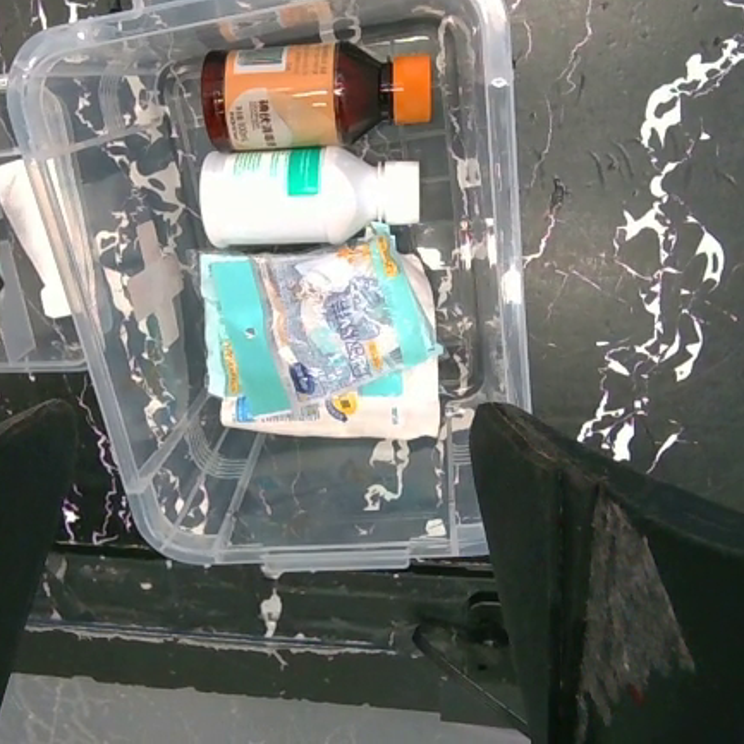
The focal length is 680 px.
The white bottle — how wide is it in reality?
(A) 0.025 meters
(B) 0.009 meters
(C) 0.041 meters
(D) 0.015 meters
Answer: (C)
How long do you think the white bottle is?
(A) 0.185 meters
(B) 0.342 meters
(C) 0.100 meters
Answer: (C)
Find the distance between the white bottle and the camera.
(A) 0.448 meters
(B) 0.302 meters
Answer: (B)
